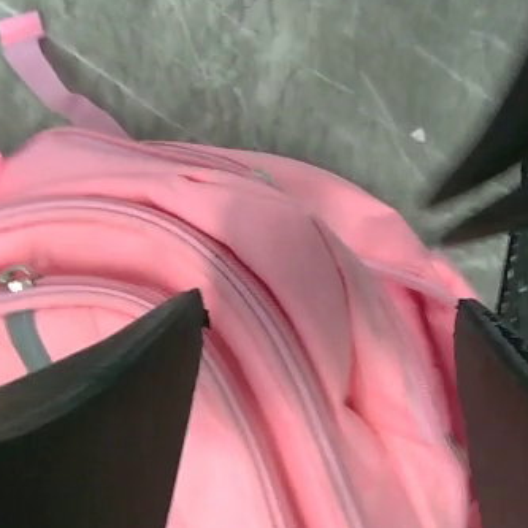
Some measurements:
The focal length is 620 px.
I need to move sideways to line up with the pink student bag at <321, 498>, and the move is 0.2 inches left.
